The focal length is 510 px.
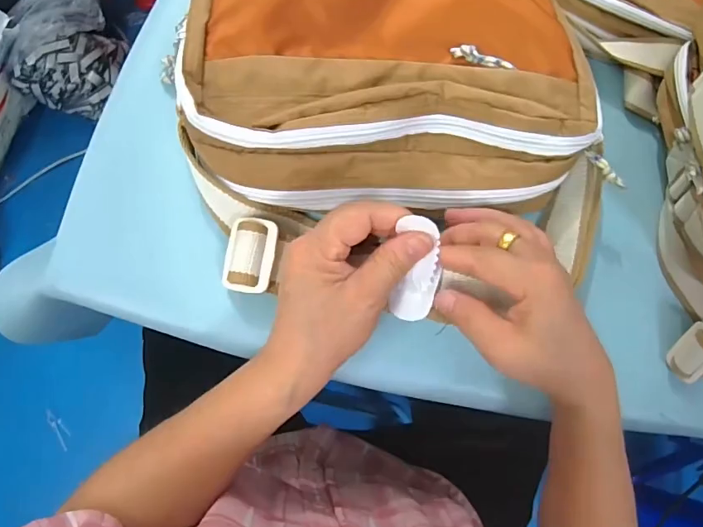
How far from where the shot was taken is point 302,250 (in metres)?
0.263

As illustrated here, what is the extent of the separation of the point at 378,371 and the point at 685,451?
1061 millimetres

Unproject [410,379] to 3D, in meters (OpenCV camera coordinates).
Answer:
(0.039, 0.077, 0.330)

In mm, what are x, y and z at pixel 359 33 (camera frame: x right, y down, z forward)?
(5, -158, 324)

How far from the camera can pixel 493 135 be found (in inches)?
12.26

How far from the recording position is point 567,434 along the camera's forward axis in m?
0.269

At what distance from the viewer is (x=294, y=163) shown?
0.998 feet

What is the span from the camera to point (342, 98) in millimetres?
291

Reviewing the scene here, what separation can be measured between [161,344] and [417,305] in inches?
16.04

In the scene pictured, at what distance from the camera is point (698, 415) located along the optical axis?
341mm

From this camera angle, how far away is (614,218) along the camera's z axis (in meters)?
0.370

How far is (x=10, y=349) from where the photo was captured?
96.0cm

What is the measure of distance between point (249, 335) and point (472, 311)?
0.142 metres

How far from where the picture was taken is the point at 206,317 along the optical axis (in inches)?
12.68

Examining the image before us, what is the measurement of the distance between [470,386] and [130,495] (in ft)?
0.759

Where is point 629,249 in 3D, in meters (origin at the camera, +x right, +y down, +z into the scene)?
(0.224, -0.012, 0.366)
